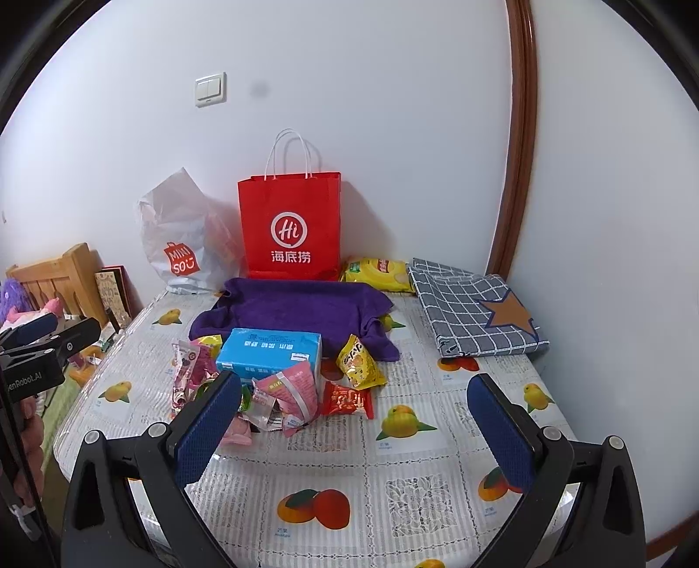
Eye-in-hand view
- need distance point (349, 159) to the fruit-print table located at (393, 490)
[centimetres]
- 65.2 cm
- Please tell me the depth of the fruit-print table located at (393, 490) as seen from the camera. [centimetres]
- 25.8 cm
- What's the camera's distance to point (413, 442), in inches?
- 12.4 in
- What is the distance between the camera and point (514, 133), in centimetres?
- 51.1 cm
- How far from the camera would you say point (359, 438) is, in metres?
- 0.322 m
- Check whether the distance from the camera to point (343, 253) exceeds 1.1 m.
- Nope
